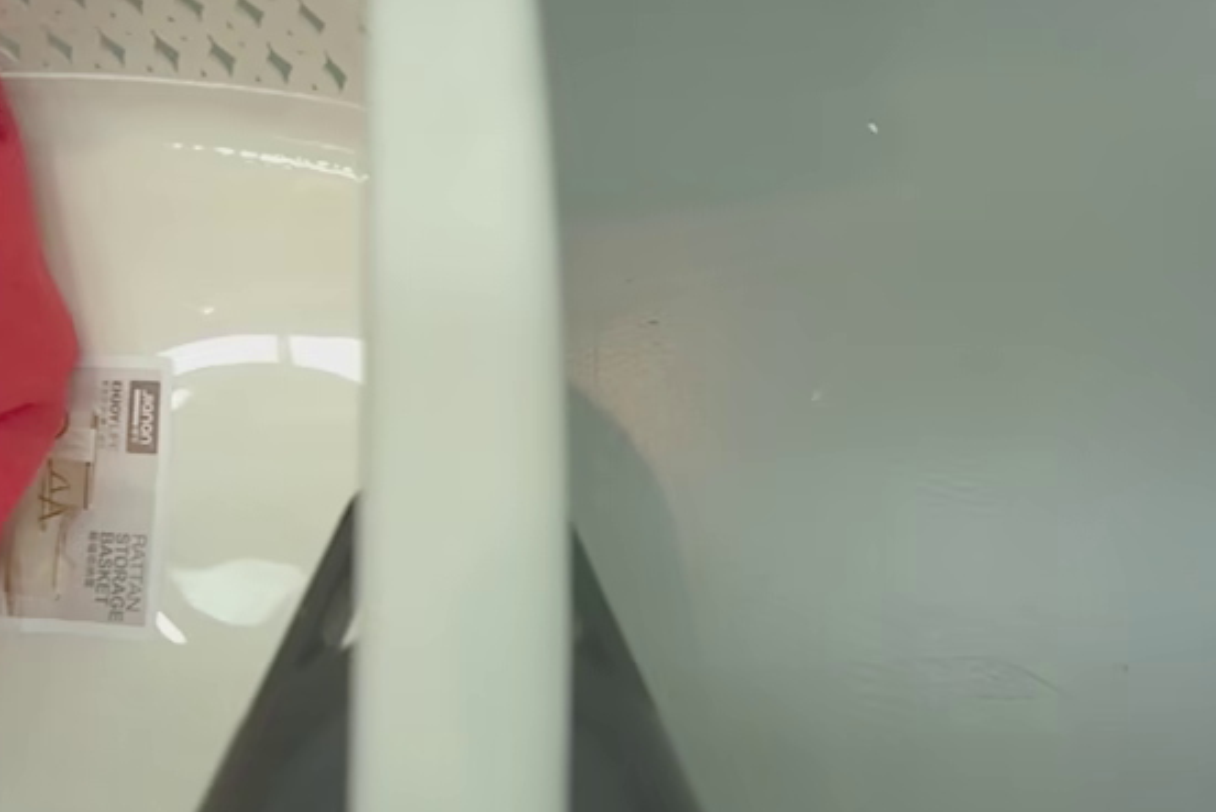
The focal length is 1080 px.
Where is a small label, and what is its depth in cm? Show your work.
Pixel: (91, 498)
Endpoints: (59, 619), (76, 377)
Span in pixels = √((76 - 59)² + (619 - 377)²) = 243 px
Physical span ≈ 5.0 cm
Depth = focal length · physical span / span in pixels = 1080 · 5.0 / 243 = 22.2 cm
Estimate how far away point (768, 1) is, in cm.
21.9
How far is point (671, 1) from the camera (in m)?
0.224
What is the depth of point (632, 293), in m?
0.221
